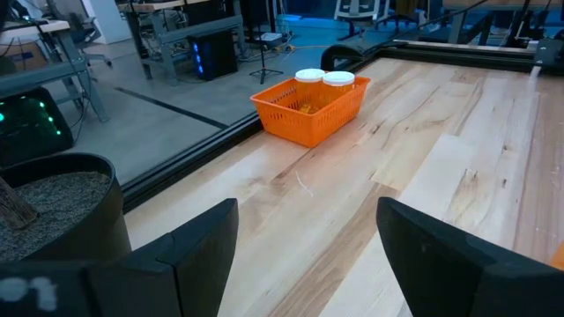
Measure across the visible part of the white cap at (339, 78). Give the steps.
Actual size ≈ 4.5 cm
Endpoints: (322, 78), (354, 78)
Apparent size = 354 - 322 = 32 px
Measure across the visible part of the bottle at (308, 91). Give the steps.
Actual size ≈ 3.9 cm
Endpoints: (296, 91), (320, 91)
Apparent size = 320 - 296 = 24 px
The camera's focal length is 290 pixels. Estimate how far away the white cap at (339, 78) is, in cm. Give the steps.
Distance = focal length · actual size / apparent size = 290 · 4.5 / 32 = 40.8 cm
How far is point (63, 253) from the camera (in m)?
0.154
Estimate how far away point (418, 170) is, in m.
0.328
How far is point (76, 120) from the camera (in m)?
2.586
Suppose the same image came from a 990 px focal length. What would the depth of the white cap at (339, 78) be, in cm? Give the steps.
Distance = focal length · actual size / apparent size = 990 · 4.5 / 32 = 139.2 cm
